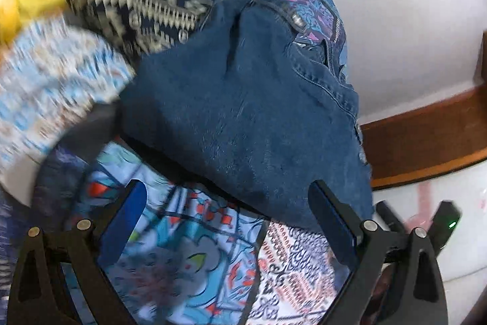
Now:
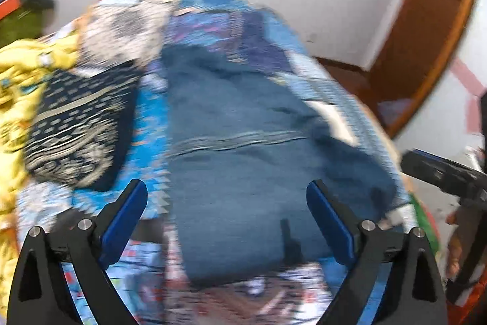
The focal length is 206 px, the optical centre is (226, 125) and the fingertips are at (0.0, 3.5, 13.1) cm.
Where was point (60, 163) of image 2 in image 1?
[150, 26]
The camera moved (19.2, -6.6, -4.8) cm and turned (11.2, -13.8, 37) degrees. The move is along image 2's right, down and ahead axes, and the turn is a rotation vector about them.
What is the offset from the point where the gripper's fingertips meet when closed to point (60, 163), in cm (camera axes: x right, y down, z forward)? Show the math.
Match in image 1: (150, 26)
Lens distortion: too large to triangulate
Estimated depth ≈ 23.0 cm
Right of the camera ≈ -25.0 cm
Down from the camera ≈ 5.6 cm
From the fingertips = (right, down, depth) - fingertips = (-25.0, 5.6, 23.0) - (0.0, 3.5, 13.1) = (-25.0, 2.1, 9.9) cm
Is that point where the fingertips would close? no
